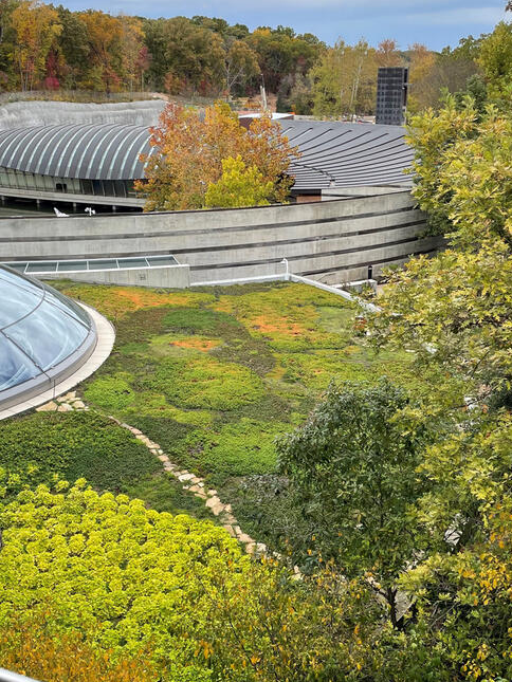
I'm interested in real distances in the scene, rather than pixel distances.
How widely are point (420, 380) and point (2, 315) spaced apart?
42.0 feet

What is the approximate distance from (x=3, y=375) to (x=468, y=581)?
13.0m

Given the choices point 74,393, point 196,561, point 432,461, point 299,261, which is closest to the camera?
point 432,461

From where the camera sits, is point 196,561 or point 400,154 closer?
point 196,561

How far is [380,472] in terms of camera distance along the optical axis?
30.4 feet

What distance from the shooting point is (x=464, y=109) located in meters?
9.93

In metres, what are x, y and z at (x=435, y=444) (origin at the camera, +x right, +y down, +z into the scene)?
(2.02, 1.16, 8.92)

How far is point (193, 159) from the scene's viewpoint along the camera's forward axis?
4109 cm

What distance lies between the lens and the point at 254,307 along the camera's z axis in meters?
28.0

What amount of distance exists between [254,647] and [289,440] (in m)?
3.01

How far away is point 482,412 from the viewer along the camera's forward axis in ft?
30.8

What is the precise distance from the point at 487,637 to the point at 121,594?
5727mm

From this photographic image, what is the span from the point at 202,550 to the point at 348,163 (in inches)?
1767

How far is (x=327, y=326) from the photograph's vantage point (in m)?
25.9

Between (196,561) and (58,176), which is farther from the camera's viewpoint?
(58,176)

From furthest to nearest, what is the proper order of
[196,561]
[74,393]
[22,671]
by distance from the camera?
1. [74,393]
2. [196,561]
3. [22,671]

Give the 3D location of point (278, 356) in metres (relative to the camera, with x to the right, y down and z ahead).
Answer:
(0.64, 0.44, 22.17)

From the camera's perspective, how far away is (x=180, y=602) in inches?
424

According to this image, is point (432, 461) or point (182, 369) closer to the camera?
point (432, 461)

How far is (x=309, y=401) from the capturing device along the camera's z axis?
1891 cm

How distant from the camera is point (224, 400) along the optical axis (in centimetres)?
1868

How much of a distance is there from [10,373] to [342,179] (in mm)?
34334

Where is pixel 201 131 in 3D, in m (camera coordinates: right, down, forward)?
(-2.93, -11.25, 41.63)
